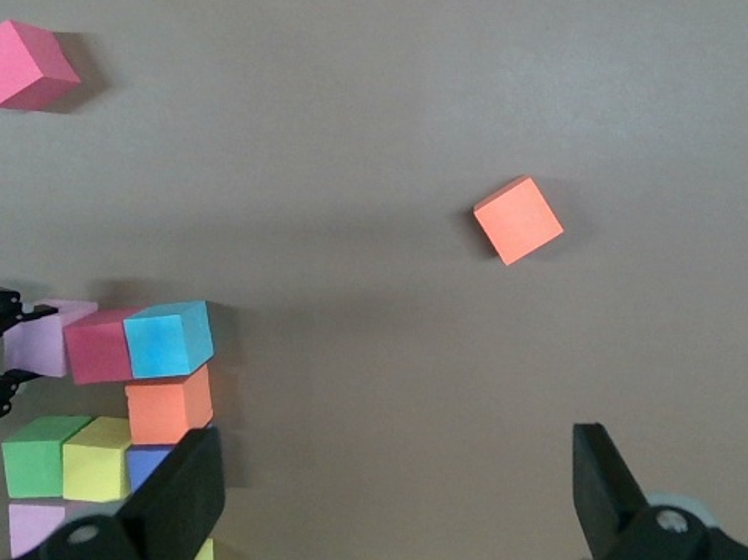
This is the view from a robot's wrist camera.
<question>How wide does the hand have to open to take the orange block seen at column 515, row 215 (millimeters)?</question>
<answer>Approx. 59 mm.</answer>
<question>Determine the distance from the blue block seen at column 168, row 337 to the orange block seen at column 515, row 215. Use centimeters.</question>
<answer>Approx. 35.5 cm.</answer>
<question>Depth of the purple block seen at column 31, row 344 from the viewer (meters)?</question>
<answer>Approx. 0.568 m.</answer>
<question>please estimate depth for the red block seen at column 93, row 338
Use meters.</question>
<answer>Approx. 0.577 m.</answer>
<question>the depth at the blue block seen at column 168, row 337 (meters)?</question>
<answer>Approx. 0.579 m.</answer>
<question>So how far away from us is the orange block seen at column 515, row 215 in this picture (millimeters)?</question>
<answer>Approx. 550 mm.</answer>
